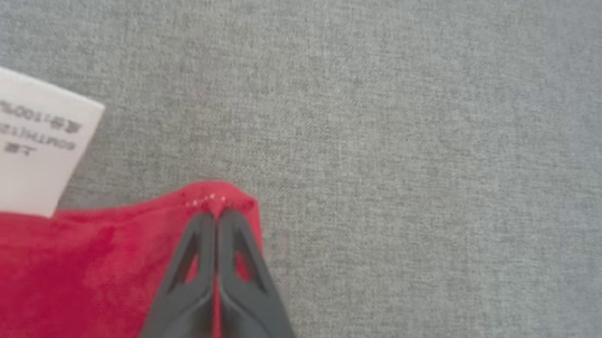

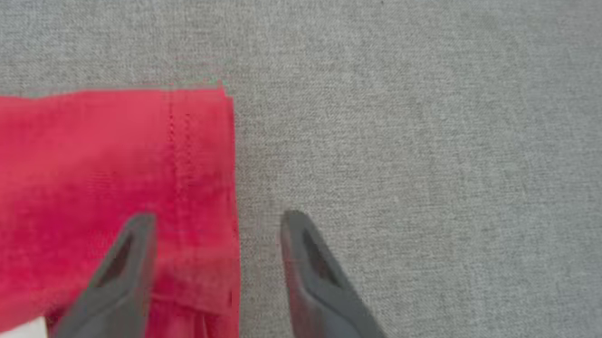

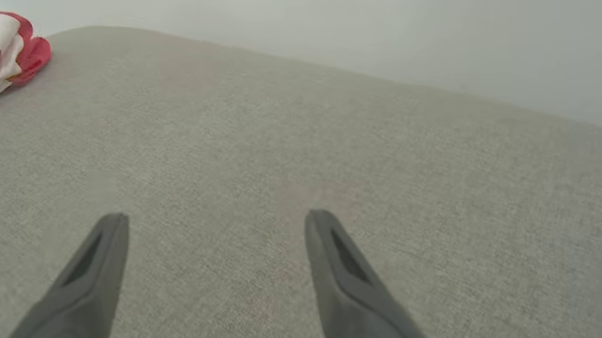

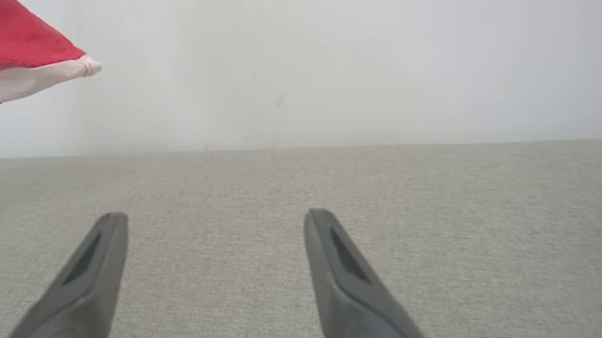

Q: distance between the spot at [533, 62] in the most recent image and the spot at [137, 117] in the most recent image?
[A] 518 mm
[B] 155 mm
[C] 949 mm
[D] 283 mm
[A]

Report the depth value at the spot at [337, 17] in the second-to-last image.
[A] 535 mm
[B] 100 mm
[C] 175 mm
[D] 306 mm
[A]

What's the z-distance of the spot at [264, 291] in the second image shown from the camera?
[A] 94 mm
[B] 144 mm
[B]

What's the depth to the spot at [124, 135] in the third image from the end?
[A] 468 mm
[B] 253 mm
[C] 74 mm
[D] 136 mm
[D]

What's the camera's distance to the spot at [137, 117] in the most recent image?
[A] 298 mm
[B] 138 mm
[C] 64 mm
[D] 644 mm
[D]

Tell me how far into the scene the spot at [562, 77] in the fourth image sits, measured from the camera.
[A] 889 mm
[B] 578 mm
[B]

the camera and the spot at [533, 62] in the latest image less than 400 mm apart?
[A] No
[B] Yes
[A]

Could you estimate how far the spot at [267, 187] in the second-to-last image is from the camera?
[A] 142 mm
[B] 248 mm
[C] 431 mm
[B]

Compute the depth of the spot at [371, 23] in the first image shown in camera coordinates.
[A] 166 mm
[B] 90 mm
[A]

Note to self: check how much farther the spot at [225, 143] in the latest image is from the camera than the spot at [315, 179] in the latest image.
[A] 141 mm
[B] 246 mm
[B]

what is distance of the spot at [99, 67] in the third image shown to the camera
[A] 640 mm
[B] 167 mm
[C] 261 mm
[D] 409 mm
[D]

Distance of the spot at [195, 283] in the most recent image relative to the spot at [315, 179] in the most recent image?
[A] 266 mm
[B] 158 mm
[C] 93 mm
[B]

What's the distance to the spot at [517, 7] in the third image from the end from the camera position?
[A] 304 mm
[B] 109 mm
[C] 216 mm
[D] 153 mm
[C]

